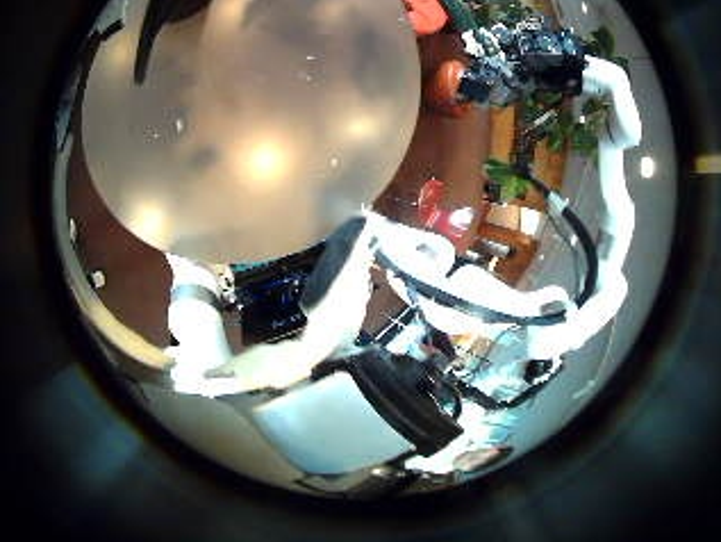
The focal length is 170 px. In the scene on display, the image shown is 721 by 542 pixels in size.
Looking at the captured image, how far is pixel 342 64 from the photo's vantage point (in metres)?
0.170

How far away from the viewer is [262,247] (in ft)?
1.069

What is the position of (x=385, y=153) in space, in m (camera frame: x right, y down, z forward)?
(0.069, -0.303, 0.382)

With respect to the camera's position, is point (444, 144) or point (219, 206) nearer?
point (219, 206)

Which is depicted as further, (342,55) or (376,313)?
(376,313)

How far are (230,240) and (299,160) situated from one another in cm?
19.9

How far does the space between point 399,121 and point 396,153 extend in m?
0.097

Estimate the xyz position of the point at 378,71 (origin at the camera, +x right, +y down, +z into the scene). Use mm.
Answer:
(45, -454, 215)

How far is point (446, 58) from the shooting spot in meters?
0.884

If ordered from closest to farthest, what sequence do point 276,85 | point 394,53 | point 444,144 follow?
point 276,85 → point 394,53 → point 444,144

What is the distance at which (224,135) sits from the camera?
0.163 metres

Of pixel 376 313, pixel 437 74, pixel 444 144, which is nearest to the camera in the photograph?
pixel 437 74

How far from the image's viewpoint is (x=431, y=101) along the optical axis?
1060mm

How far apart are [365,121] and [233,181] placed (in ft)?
1.030

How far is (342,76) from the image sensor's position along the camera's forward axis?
0.618 feet

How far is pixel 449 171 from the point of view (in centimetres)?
225.1

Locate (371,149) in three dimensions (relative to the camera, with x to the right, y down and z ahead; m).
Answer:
(0.028, -0.289, 0.346)

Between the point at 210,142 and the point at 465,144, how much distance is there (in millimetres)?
3648

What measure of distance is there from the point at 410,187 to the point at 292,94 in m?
1.857

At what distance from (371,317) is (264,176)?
9.044 feet

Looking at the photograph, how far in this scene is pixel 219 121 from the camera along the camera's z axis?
5.67 inches

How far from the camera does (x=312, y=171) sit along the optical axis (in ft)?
0.967
